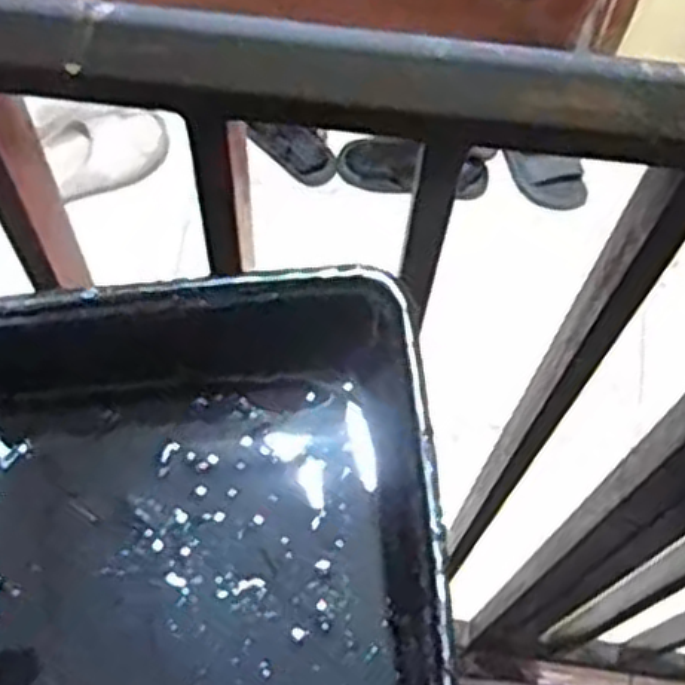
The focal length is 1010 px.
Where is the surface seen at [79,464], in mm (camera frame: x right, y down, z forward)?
(-111, 52, 419)

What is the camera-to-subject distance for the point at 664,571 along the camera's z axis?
994 mm

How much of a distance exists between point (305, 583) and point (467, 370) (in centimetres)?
158.3

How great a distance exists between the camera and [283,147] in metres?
1.815

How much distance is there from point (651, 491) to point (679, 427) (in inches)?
4.14

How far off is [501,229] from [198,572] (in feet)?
5.118

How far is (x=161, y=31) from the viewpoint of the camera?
394 millimetres

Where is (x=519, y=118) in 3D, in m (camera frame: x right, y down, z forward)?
(0.065, -0.082, 0.386)

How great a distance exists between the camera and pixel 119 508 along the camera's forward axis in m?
0.410

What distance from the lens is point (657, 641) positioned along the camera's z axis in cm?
125.1

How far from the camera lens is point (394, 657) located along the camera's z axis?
0.381 meters

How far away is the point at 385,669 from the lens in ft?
1.248

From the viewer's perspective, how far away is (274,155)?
182.4 centimetres

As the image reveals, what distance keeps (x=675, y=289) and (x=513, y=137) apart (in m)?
1.420

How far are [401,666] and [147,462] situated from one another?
0.133m

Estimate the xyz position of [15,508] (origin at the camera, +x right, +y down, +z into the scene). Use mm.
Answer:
(-137, 70, 415)

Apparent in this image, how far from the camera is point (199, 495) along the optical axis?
0.411 m

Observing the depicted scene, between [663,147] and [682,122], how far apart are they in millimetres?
11
